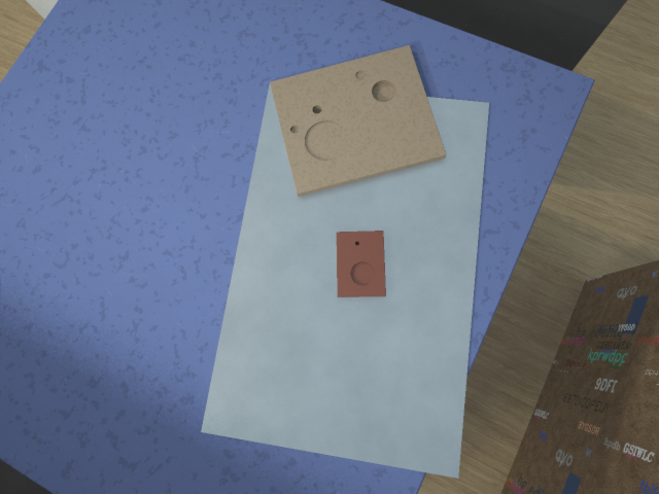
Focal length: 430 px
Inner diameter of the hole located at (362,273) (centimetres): 2.7
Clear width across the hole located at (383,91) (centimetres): 3.0
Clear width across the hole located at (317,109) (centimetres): 1.2
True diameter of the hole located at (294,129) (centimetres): 1.0
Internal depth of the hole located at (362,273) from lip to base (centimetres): 0.4
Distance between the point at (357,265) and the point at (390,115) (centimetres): 18.6
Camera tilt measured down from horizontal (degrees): 77
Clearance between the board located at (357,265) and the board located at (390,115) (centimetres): 5.6
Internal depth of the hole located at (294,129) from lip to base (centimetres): 0.5
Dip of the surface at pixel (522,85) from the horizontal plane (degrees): 0
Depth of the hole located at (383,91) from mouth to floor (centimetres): 0.9
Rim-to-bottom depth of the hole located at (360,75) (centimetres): 0.3
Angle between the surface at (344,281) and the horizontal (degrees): 0
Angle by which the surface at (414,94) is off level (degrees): 0
